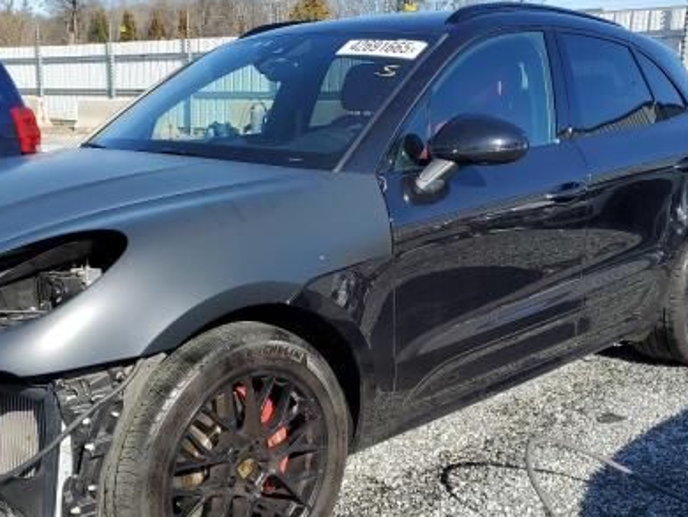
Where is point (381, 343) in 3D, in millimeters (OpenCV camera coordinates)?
(117, 266, 2723)

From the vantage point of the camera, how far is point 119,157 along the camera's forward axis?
121 inches

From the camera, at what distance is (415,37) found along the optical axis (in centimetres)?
319

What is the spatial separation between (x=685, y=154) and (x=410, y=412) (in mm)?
2063

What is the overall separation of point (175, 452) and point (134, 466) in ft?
0.41

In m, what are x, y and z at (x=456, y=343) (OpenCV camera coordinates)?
(0.38, 0.29, 3.01)

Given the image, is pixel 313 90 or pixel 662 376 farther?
pixel 662 376

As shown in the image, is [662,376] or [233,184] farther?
[662,376]

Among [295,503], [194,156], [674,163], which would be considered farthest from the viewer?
[674,163]

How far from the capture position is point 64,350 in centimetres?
197

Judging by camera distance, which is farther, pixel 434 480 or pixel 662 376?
pixel 662 376

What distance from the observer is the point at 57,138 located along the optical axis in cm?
1764

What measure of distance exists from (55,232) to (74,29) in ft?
180

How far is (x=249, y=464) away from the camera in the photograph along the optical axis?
8.01 ft

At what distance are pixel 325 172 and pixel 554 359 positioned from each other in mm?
1414

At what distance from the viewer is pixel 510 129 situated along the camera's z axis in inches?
113

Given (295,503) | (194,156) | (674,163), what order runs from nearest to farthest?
(295,503) < (194,156) < (674,163)

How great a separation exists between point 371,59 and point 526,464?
1614 millimetres

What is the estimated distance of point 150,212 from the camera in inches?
91.6

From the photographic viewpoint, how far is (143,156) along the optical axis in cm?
309

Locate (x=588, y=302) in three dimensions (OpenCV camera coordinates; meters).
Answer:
(0.99, 0.18, 3.64)

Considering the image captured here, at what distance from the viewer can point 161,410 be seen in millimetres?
2153

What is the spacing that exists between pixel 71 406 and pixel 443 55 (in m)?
1.80
